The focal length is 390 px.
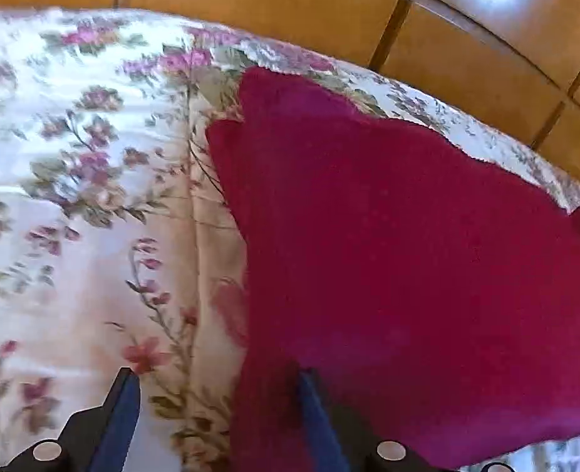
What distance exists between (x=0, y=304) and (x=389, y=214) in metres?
0.186

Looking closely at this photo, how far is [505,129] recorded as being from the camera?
2.185 ft

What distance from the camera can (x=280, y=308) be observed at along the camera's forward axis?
0.148m

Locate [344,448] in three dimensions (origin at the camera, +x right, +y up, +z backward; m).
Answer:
(0.014, -0.048, -0.079)

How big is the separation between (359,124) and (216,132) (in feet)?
0.315

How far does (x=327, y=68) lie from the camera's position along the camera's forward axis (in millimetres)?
424

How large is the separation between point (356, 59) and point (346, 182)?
0.455 metres

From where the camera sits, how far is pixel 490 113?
0.642 m

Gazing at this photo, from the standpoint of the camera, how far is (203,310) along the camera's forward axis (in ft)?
0.518

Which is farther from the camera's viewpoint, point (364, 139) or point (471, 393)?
point (364, 139)

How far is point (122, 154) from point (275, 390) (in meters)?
0.166

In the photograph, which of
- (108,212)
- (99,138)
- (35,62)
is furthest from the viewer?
(35,62)

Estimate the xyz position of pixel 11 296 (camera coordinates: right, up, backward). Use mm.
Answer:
(-110, -21, -123)

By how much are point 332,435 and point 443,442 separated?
0.078 metres

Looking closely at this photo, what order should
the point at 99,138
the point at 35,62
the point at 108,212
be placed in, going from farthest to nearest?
the point at 35,62
the point at 99,138
the point at 108,212

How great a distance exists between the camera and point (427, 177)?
0.761 feet

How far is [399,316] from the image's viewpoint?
161mm

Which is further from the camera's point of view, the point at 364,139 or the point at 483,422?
the point at 364,139

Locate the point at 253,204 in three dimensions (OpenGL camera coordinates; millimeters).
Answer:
(-17, 15, -185)

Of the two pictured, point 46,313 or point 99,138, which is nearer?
point 46,313

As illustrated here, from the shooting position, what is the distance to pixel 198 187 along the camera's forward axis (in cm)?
21.7

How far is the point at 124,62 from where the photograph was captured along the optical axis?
297 millimetres

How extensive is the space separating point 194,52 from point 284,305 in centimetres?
29.9
